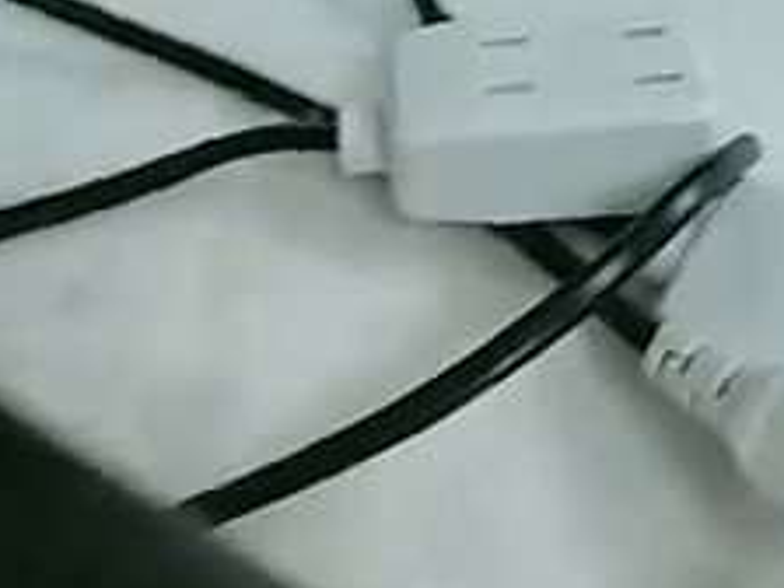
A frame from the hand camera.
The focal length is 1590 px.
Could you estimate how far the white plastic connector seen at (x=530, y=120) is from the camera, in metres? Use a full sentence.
The camera sees the white plastic connector seen at (x=530, y=120) at a depth of 0.232 metres.
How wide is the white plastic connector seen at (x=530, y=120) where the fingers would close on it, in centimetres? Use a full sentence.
The real width of the white plastic connector seen at (x=530, y=120) is roughly 2.9 centimetres.
